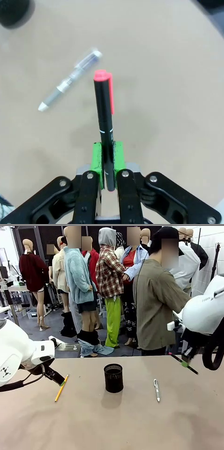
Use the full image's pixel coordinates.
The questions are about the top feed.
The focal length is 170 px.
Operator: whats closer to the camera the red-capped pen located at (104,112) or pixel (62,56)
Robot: The red-capped pen located at (104,112)
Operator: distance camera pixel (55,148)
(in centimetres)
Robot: About 28.7 cm
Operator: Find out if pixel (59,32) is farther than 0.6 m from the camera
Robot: No
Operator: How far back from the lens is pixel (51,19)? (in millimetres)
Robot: About 257 mm
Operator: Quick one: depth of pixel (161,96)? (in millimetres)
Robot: About 291 mm
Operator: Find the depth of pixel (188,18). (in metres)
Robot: About 0.274 m
